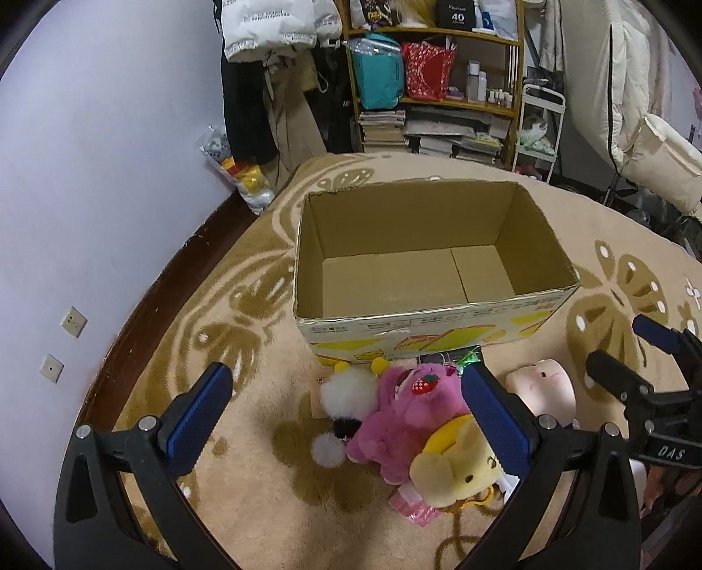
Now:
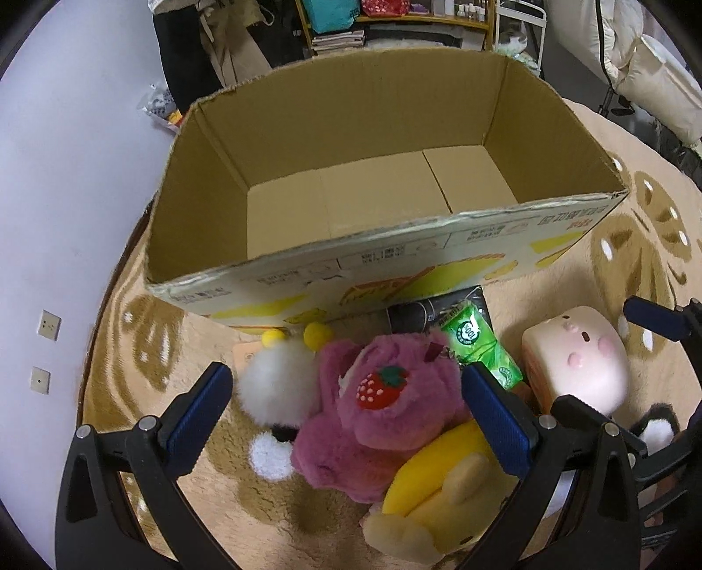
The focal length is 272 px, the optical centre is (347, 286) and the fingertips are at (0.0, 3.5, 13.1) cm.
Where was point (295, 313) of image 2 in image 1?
[364, 351]
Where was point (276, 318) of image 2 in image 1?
[351, 353]
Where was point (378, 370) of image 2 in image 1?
[423, 377]
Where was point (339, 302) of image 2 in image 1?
[394, 347]
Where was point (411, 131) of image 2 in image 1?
[444, 235]
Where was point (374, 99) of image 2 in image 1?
[423, 212]
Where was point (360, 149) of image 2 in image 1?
[408, 244]
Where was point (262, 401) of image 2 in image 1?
[342, 401]
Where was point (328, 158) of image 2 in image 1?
[385, 248]
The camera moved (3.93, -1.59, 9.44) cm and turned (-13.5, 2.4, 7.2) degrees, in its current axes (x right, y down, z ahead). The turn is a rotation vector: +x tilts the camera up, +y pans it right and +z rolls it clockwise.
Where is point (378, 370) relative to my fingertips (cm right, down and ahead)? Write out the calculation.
Match in image 1: (423, 377)
Lens distortion: too large to triangulate
Estimated depth ≈ 9.2 cm
Right of the camera ≈ 1.1 cm
Down from the camera ≈ 3.0 cm
From the fingertips = (right, down, depth) - fingertips = (1.1, 3.0, 9.2) - (0.0, 3.5, 13.1) = (1.1, -0.5, -3.9) cm
Is that point where the fingertips would close? maybe
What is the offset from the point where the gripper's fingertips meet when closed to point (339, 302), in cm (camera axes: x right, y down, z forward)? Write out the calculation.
Match in image 1: (394, 347)
Lens distortion: too large to triangulate
Estimated depth ≈ 14.2 cm
Right of the camera = (x - centre x) * depth / focal length = (339 - 347) * 14.2 / 272 = -0.4 cm
Down from the camera = (y - centre y) * depth / focal length = (302 - 286) * 14.2 / 272 = 0.8 cm
From the fingertips = (right, down, depth) - fingertips = (-0.4, 0.8, 14.2) - (0.0, 3.5, 13.1) = (-0.4, -2.7, 1.1) cm
Is that point where the fingertips would close? no
